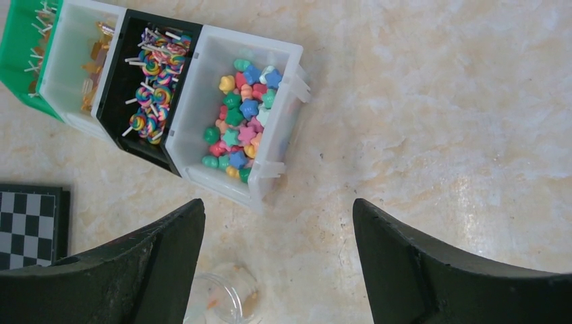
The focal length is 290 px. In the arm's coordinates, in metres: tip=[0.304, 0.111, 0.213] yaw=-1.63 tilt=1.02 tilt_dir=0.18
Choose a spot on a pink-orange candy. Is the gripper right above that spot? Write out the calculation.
Pink-orange candy: at (247, 89)
Spot straight below the gripper: (344, 199)
Error right in the image ≈ -0.110 m
Error up in the image ≈ 0.134 m
Image right, in the arm's axes = (cos(yaw), sin(yaw)) = (cos(-1.63), sin(-1.63)) = (-0.059, -0.998)
Image up, in the arm's axes = (-sin(yaw), cos(yaw)) = (0.998, -0.059)
Move = error right × image right + error up × image up = -0.110 × (-0.059, -0.998) + 0.134 × (0.998, -0.059) = (0.140, 0.102) m
New position = tip + move = (0.304, 0.111) + (0.140, 0.102) = (0.444, 0.213) m
Length of the move = √(0.140² + 0.102²) = 0.173 m
Lined up (within 0.02 m)? 0.173 ≥ 0.02, so no
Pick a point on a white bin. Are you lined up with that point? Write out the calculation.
White bin: at (225, 45)
Spot straight below the gripper: (344, 199)
Error right in the image ≈ -0.118 m
Error up in the image ≈ 0.173 m
Image right, in the arm's axes = (cos(yaw), sin(yaw)) = (cos(-1.63), sin(-1.63)) = (-0.059, -0.998)
Image up, in the arm's axes = (-sin(yaw), cos(yaw)) = (0.998, -0.059)
Move = error right × image right + error up × image up = -0.118 × (-0.059, -0.998) + 0.173 × (0.998, -0.059) = (0.180, 0.108) m
New position = tip + move = (0.304, 0.111) + (0.180, 0.108) = (0.484, 0.219) m
Length of the move = √(0.180² + 0.108²) = 0.210 m
Lined up (within 0.02 m)? 0.210 ≥ 0.02, so no
